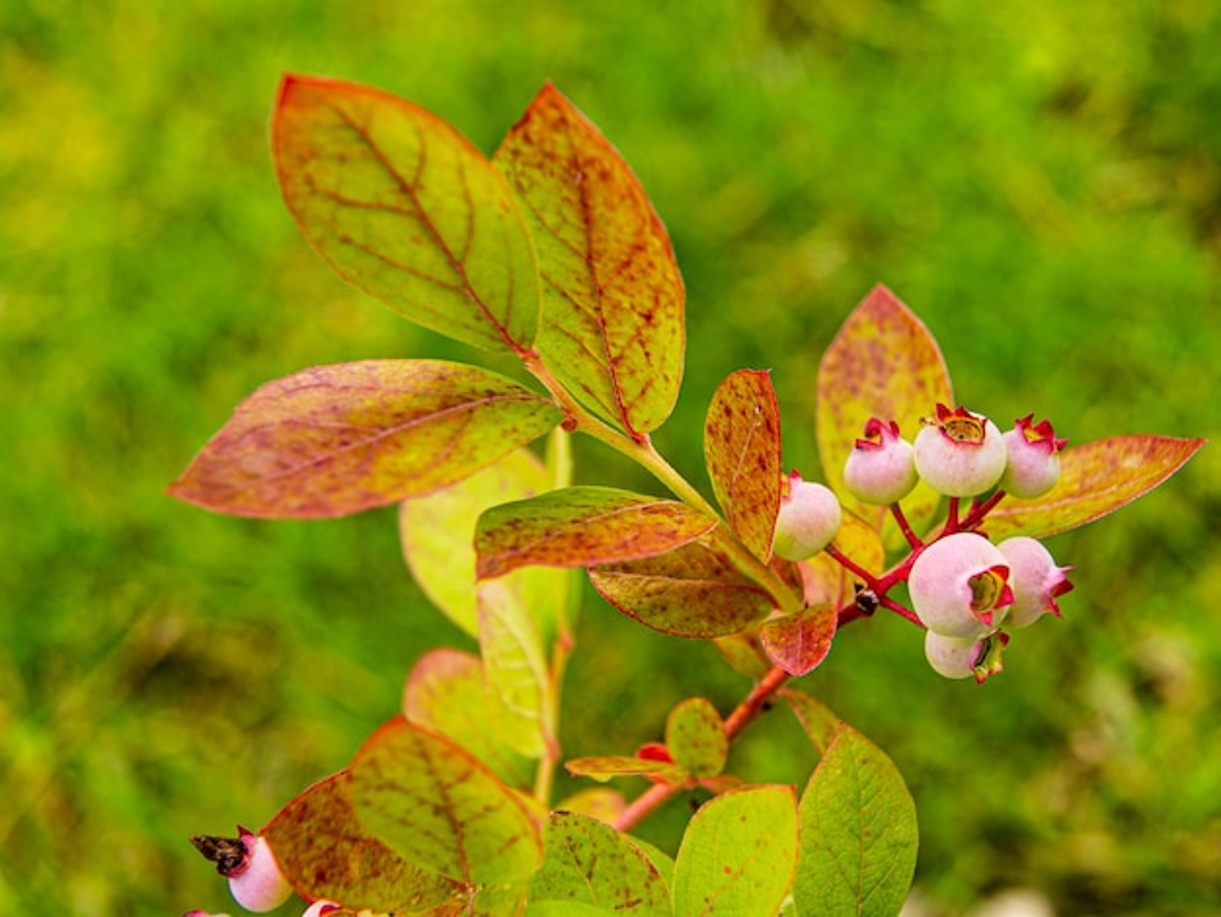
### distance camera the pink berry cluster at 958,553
21.8 centimetres

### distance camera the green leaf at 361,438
21.3 centimetres

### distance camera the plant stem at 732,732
27.1 centimetres

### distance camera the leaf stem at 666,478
23.5 centimetres

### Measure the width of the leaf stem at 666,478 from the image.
0.2 centimetres

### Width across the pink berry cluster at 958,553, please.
2.8 centimetres

